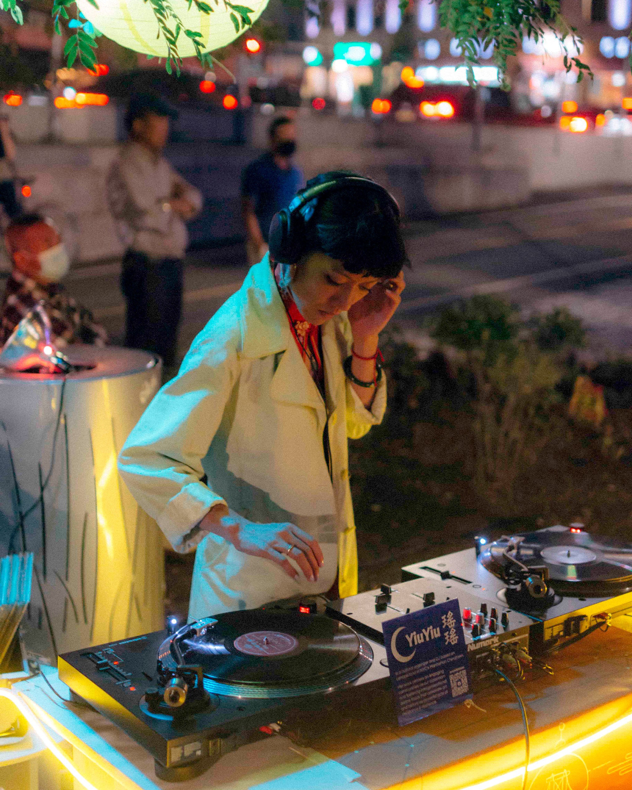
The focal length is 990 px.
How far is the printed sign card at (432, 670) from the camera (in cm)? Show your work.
Opposite edges: (419, 610), (437, 712)
Physical span ≈ 16.1 cm
Span in the image = √((437 - 419)² + (712 - 610)²) = 104 px
Depth = focal length × physical span / span in the image = 990 × 16.1 / 104 = 153.3 cm
